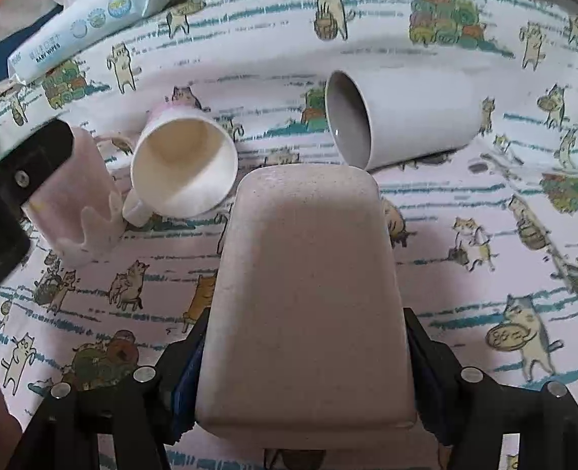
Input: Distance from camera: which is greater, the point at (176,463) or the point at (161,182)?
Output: The point at (161,182)
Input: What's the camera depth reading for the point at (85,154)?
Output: 191 millimetres
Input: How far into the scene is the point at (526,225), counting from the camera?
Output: 168 millimetres
